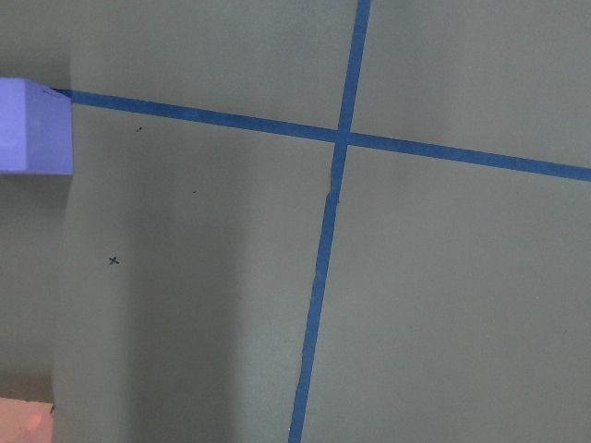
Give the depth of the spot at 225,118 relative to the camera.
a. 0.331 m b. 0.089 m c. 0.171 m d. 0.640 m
a
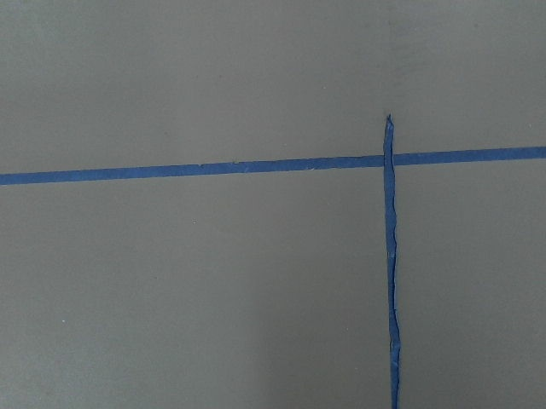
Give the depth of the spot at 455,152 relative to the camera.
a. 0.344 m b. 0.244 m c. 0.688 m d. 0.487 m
a
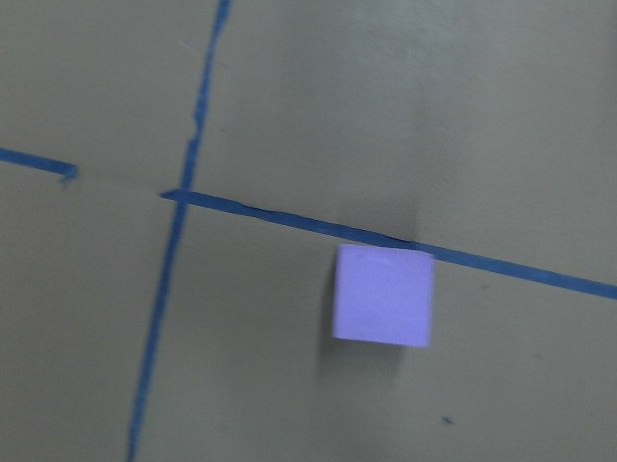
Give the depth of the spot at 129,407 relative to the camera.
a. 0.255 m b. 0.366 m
b
